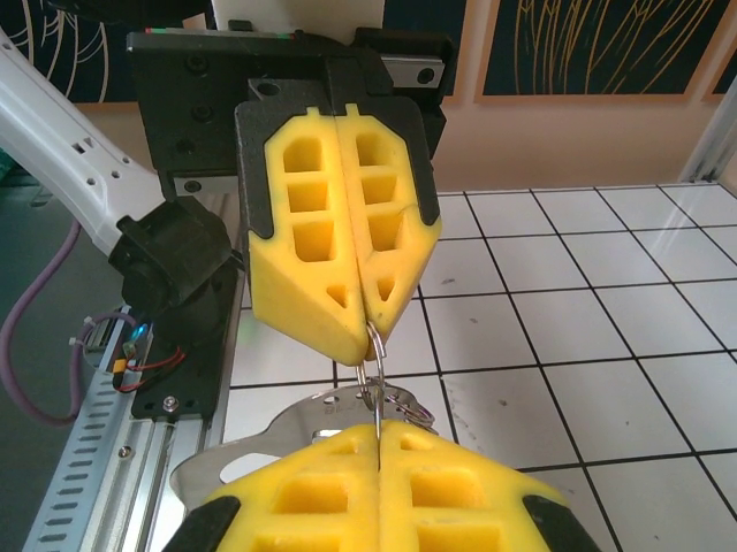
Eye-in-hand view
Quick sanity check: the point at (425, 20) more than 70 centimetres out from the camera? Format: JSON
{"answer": false}
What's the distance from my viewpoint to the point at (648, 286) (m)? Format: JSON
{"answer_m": 0.527}
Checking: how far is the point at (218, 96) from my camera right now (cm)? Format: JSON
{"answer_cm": 13.3}
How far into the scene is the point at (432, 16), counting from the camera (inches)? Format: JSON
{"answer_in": 22.5}
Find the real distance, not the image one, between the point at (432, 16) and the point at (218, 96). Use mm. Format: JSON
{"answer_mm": 534}
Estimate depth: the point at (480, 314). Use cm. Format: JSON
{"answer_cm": 49.2}
